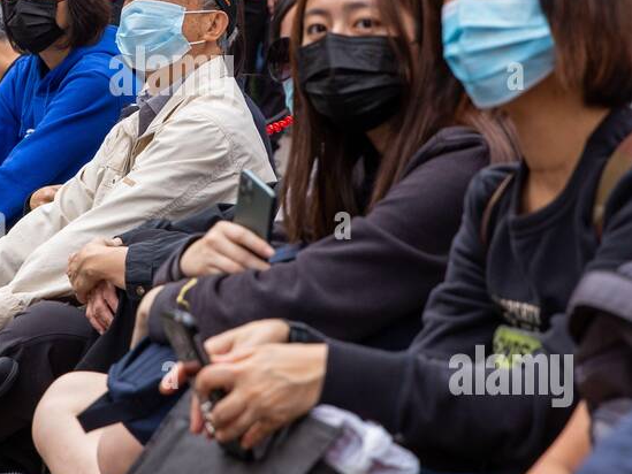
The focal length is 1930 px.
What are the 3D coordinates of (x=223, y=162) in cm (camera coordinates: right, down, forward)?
(-24, -20, 513)

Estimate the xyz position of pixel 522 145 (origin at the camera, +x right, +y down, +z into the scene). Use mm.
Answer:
(343, -154, 3256)

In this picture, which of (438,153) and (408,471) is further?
(438,153)

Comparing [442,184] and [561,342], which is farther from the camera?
[442,184]

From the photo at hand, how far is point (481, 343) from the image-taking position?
3285mm

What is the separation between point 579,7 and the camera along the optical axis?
310 cm

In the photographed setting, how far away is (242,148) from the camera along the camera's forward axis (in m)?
5.16

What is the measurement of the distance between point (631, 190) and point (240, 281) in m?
1.01

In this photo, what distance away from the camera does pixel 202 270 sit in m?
4.00

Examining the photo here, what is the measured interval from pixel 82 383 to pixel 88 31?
2.03 metres

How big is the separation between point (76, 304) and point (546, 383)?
2339 mm

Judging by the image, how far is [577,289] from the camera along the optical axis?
271cm

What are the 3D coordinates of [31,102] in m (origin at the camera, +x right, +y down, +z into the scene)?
(-0.96, -0.45, 6.45)

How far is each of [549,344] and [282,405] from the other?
0.42 metres

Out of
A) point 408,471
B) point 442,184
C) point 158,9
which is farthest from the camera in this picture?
point 158,9

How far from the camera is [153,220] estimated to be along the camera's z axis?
4.98m

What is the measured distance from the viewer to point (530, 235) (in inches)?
124

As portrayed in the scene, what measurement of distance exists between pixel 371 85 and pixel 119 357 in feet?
3.82

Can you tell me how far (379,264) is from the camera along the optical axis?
3666 millimetres

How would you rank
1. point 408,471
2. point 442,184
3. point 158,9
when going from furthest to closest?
1. point 158,9
2. point 442,184
3. point 408,471

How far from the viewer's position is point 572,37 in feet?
10.2

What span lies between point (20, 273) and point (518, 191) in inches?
90.6

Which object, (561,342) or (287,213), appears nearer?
(561,342)
